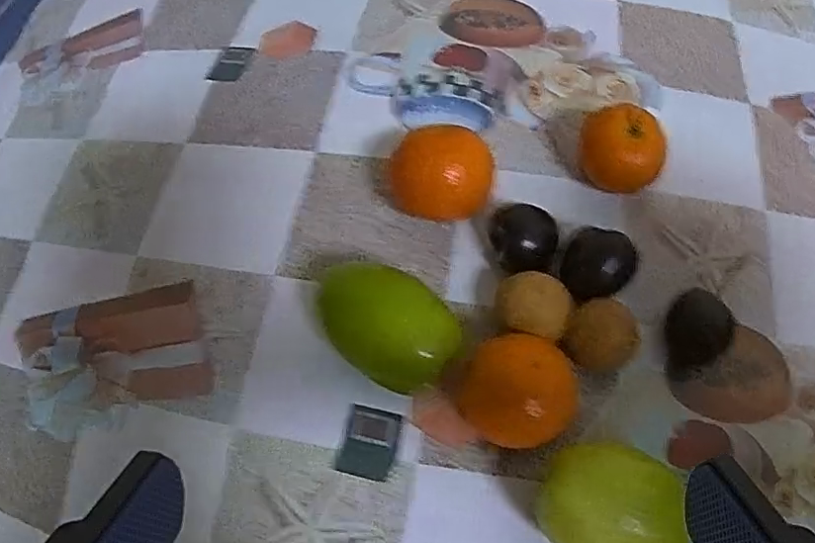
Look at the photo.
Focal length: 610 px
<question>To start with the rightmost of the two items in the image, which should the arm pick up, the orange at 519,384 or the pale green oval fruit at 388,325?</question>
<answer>the orange</answer>
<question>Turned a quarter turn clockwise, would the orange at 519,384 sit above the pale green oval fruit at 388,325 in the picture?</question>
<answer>no</answer>
